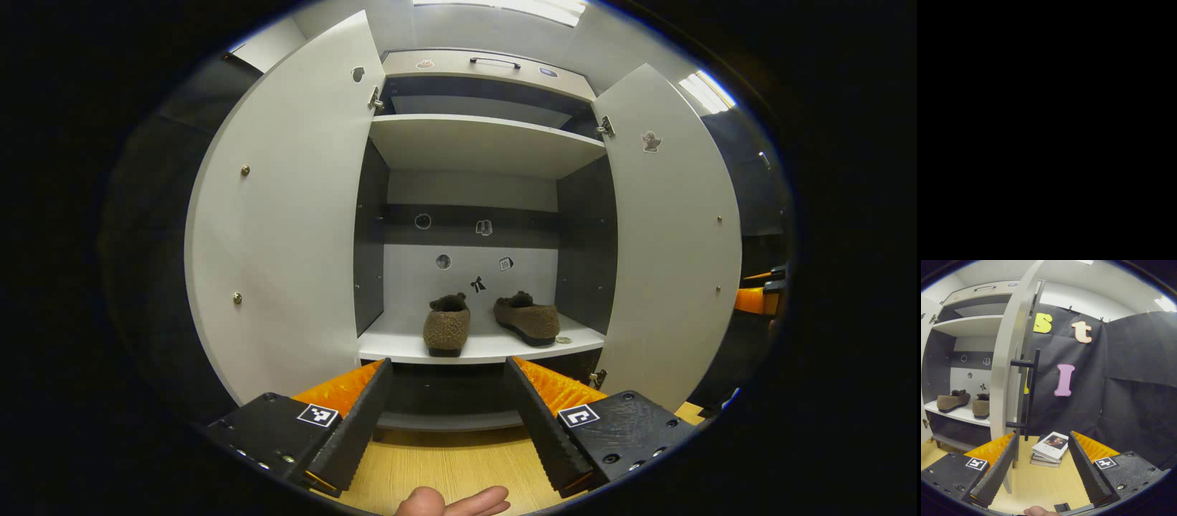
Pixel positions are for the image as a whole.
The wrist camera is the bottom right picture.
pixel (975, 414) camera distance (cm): 38.1
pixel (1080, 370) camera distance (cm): 85.8
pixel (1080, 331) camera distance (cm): 80.3
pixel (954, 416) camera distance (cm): 33.7
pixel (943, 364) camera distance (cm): 45.1
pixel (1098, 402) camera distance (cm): 94.7
